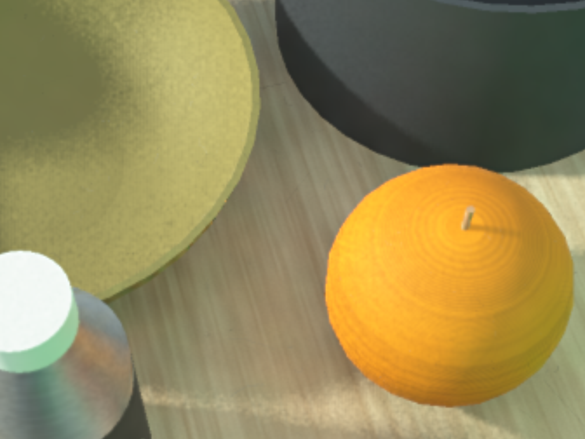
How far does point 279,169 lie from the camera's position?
0.458 metres

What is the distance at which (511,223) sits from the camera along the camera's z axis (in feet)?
1.172

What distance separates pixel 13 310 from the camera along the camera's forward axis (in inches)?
11.06

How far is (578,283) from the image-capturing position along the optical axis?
0.432m

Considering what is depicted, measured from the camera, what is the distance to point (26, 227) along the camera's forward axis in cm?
43.6
